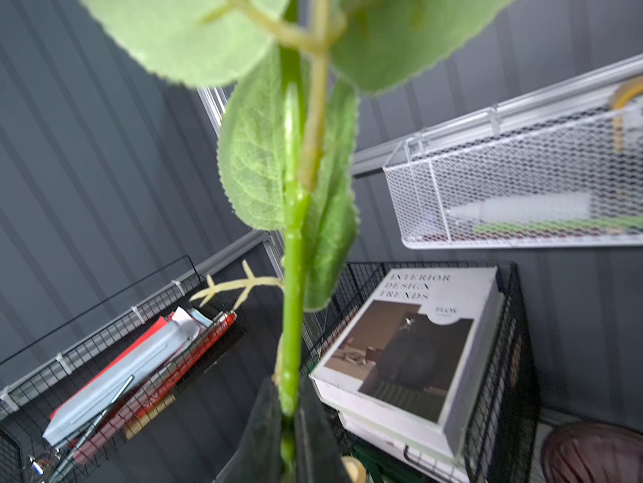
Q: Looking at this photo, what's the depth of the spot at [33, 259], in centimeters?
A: Roughly 39.6 cm.
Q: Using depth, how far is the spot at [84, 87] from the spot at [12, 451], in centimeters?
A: Roughly 57.0 cm.
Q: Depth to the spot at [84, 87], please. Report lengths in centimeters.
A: Roughly 45.4 cm.
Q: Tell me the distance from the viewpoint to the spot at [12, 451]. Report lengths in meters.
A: Roughly 0.351 m.
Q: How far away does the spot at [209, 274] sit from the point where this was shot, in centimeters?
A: Roughly 59.5 cm.
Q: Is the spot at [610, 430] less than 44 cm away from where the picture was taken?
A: Yes.
